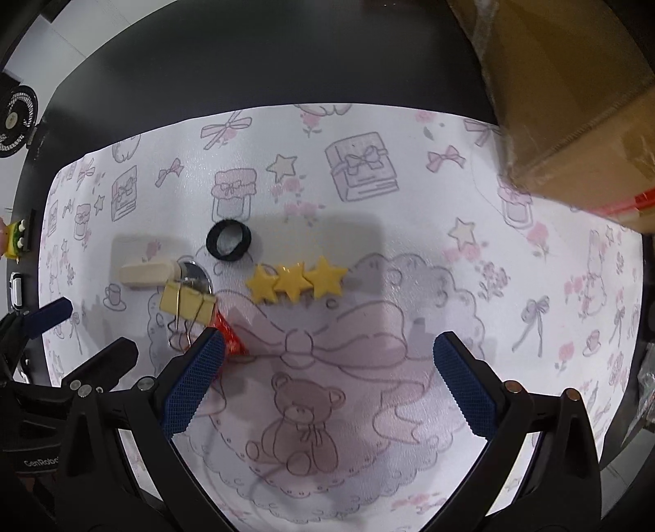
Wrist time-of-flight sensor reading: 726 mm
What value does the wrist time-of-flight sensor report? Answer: The wrist time-of-flight sensor reports 726 mm.
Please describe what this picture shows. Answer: An open black gripper with blue pads is positioned above a white mat printed with bows and a teddy bear, on which lie several small items, including a yellow binder clip, a black ring and a piece with three yellow stars, with a cardboard box nearby.
What's the as-the-crow-flies distance from the star clip at x=296, y=280 to the red wrapper at x=229, y=334? Round it. Answer: 5 cm
Let me know the depth of the spot at x=413, y=355. Round it. Answer: 13 cm
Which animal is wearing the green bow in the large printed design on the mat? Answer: The printed animal is a teddy bear, and its bow is pinkish rather than green.
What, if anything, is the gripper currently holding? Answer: The gripper is open and does not appear to be holding anything.
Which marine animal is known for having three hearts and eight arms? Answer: The octopus
Could you estimate how far the star clip at x=296, y=280 is from the camera? Round it. Answer: 13 cm
